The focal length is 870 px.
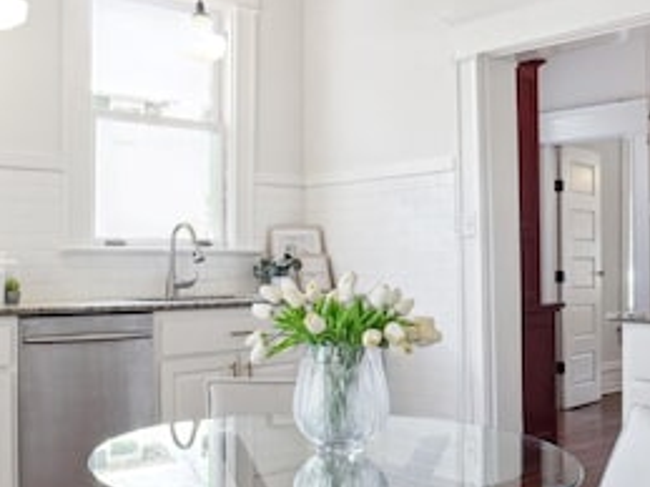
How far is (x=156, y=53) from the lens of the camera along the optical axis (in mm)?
4640

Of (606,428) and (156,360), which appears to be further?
(606,428)

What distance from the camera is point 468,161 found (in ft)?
14.2

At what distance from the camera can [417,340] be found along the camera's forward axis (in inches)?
71.1

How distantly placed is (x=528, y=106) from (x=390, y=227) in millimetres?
1498

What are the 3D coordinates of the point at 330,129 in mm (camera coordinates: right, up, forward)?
(18, 662, 5063)

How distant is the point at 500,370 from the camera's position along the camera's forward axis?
4.31 metres

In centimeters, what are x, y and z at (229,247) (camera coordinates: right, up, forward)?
(-54, -2, 484)

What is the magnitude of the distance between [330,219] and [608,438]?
2234 millimetres

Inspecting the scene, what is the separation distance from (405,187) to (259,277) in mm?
953

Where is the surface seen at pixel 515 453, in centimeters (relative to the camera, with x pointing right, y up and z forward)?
(42, -46, 197)

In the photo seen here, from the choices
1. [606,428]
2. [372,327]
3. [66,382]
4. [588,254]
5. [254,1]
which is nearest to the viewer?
[372,327]

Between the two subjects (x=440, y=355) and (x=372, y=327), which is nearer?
(x=372, y=327)

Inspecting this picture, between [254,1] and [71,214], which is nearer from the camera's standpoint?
[71,214]

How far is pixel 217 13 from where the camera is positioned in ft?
15.9

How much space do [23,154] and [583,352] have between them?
4589 millimetres

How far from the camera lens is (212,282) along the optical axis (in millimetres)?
4772

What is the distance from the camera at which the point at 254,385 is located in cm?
260

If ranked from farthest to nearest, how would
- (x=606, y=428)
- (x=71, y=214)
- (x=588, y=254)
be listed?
(x=588, y=254), (x=606, y=428), (x=71, y=214)

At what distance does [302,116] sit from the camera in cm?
523

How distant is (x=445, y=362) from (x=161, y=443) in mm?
2622

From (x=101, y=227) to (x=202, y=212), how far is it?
641mm

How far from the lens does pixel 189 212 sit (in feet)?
15.6
